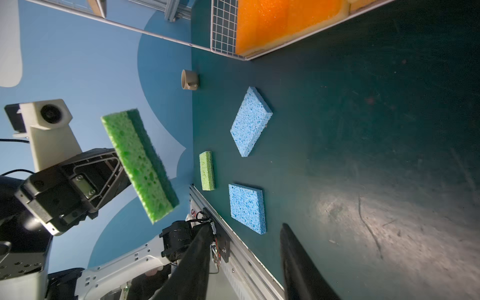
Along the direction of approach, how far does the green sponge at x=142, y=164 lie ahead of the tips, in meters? about 0.022 m
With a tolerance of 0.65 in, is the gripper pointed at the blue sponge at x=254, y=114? no
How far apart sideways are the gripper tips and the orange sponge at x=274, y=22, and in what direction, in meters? right: 0.050 m
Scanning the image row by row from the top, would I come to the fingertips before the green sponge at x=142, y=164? no
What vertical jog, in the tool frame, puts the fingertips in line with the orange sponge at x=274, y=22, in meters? up: 0.116 m
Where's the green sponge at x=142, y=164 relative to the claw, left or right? left
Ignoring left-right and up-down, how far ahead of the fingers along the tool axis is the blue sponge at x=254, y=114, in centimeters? about 24.4 cm
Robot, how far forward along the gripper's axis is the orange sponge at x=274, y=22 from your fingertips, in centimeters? about 22.2 cm
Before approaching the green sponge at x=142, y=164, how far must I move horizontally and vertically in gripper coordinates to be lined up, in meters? left: 0.058 m and up: 0.029 m
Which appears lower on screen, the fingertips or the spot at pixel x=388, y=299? the spot at pixel x=388, y=299
